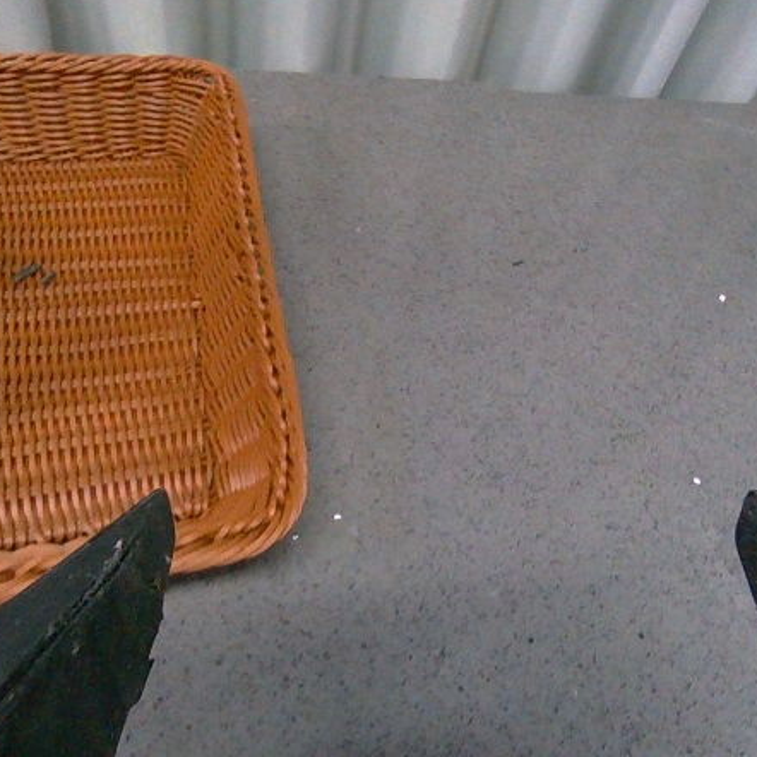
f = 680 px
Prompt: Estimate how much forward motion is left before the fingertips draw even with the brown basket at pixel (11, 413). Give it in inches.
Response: 7.8 inches

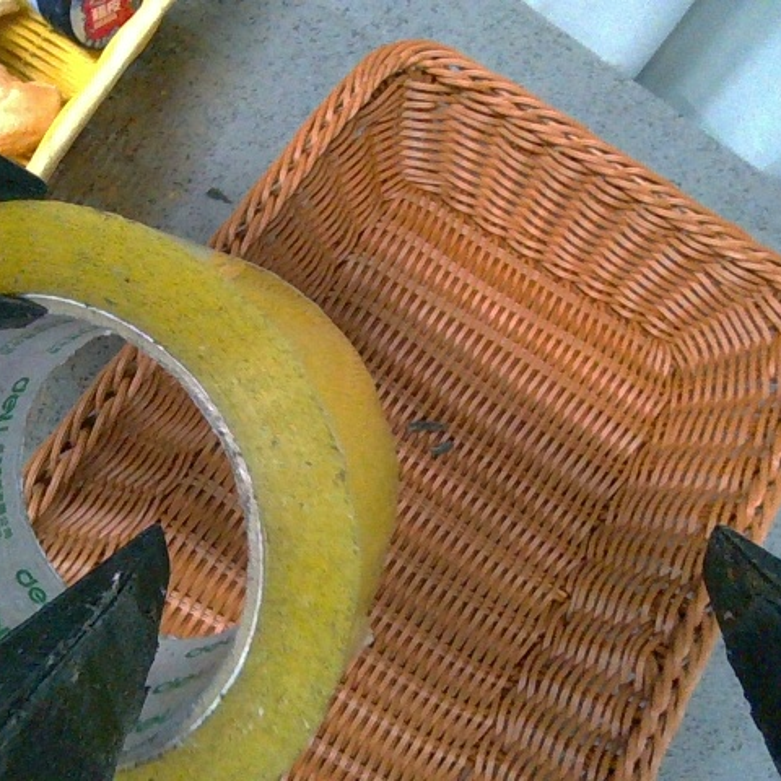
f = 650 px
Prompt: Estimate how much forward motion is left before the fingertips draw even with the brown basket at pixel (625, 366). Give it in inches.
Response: 8.2 inches

